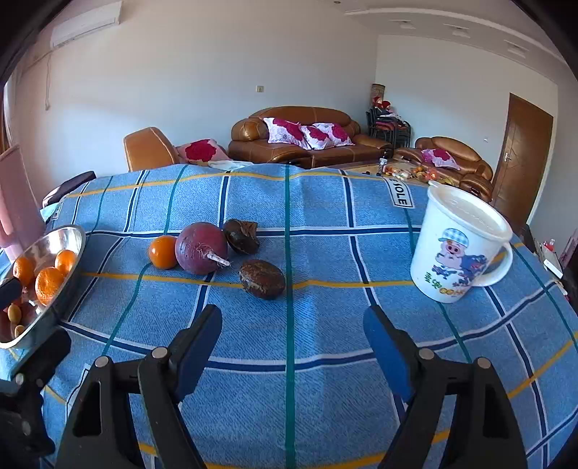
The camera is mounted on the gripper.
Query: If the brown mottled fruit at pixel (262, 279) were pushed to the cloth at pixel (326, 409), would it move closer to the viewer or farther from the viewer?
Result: closer
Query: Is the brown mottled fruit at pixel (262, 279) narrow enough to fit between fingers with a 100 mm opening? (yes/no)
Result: yes
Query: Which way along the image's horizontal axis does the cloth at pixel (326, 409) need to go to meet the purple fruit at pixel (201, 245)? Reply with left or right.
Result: left
